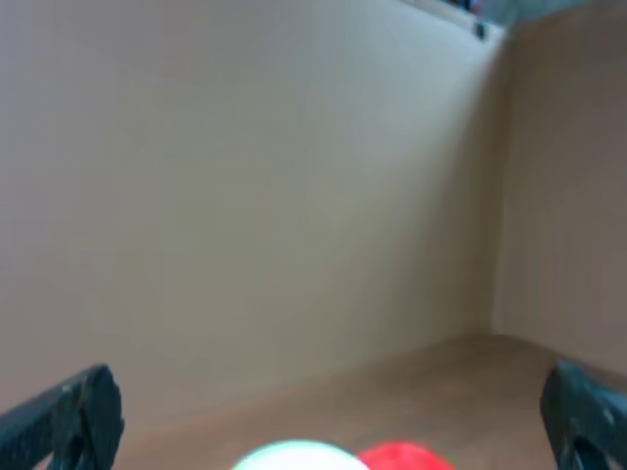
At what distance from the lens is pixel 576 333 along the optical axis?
35.82 inches

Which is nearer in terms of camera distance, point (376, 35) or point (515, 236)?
point (376, 35)

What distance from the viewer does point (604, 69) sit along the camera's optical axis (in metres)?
0.82

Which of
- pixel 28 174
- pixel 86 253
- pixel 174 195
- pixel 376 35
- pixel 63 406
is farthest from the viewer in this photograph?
pixel 376 35

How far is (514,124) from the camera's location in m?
1.00

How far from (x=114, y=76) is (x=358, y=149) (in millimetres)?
407

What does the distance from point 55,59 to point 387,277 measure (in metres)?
0.65

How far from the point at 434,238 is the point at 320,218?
12.22 inches

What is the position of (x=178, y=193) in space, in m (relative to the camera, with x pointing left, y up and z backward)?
(0.189, 0.058, -0.605)

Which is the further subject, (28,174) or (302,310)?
(302,310)

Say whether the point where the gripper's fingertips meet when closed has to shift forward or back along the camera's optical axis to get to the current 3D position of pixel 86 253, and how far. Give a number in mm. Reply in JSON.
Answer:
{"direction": "forward", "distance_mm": 459}

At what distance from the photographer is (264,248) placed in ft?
2.29

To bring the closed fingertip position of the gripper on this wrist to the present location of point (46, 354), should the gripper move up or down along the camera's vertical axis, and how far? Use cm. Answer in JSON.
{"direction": "down", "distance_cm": 11.8}

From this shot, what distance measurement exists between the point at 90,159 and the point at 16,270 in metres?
0.16

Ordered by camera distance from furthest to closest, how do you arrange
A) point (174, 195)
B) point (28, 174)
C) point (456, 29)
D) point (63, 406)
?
point (456, 29), point (174, 195), point (28, 174), point (63, 406)

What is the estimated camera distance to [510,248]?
1045 millimetres

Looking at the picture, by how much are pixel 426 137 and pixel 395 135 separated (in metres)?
0.09

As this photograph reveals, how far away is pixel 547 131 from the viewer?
3.055 ft

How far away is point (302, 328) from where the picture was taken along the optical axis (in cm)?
76.3

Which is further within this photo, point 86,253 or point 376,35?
point 376,35

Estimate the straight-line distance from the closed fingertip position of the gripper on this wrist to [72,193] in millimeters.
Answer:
538

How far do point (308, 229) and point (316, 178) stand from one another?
0.09m

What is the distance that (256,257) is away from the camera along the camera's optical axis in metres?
0.69

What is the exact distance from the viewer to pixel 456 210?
3.116 ft

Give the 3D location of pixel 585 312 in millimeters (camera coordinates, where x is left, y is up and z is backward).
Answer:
(-592, -169, -889)

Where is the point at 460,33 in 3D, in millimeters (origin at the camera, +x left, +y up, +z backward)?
(-306, 419, -865)

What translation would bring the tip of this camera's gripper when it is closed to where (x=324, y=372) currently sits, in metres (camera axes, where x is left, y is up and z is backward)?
(-0.019, -0.229, -0.714)
